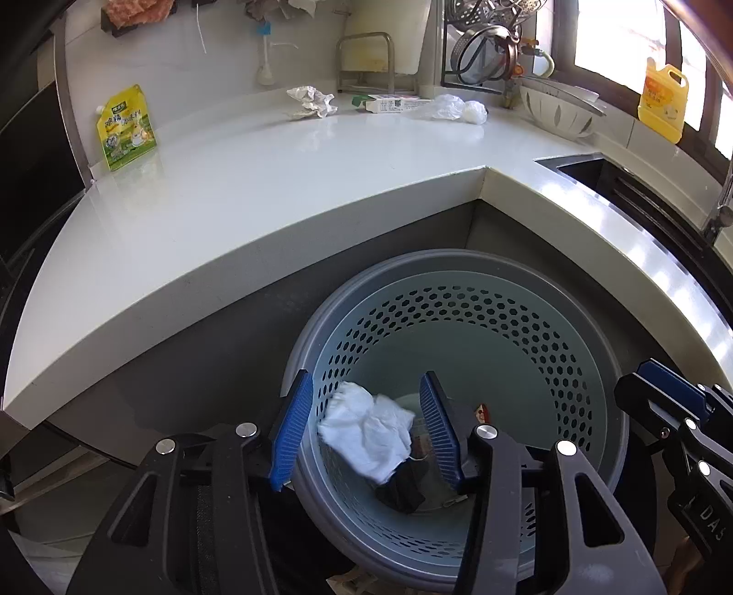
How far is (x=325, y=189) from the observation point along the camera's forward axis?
0.182 metres

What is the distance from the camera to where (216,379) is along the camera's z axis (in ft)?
0.650

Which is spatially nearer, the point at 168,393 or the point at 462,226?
the point at 168,393

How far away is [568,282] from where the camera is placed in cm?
21.3

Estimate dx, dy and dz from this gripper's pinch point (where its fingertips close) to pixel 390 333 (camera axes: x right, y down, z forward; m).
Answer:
(0.024, -0.007, 0.158)

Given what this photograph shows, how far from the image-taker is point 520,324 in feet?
0.848

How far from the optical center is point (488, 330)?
0.289 meters

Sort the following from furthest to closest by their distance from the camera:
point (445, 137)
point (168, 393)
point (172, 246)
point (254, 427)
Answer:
1. point (445, 137)
2. point (168, 393)
3. point (172, 246)
4. point (254, 427)

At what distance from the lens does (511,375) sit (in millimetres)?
294

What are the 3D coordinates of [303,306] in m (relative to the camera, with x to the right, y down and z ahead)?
(-0.049, 0.000, 0.213)

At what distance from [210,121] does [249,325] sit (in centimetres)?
58.4

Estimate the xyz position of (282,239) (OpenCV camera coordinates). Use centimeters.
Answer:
(-5.0, -4.0, 15.8)

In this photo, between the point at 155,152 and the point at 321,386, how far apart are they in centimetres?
54.8

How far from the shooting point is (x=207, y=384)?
0.636ft

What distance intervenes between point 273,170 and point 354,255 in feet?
0.345

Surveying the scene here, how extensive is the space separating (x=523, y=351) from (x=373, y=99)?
1.370 feet

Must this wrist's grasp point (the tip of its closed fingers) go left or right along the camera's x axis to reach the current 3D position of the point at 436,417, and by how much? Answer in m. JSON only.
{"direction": "right", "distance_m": 0.025}

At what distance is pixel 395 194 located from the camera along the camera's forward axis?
187 mm

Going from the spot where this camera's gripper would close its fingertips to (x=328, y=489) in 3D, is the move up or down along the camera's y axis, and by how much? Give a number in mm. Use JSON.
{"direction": "down", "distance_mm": 70}

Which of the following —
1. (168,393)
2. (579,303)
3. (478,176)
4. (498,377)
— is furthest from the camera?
(498,377)

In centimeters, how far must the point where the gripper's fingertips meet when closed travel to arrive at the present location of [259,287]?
9.1

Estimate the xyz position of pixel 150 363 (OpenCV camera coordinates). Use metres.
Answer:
(-0.148, 0.039, 0.147)

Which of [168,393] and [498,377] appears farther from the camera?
[498,377]

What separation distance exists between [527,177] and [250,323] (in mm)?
274

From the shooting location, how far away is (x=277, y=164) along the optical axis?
8.73 inches

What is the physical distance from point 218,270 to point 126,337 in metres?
0.075
